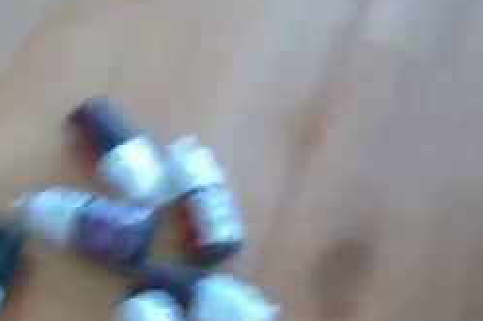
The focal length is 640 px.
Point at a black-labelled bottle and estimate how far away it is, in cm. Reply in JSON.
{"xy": [126, 155], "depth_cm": 22.8}
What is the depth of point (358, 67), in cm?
26.8
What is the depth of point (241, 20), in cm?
27.6
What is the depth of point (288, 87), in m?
0.263
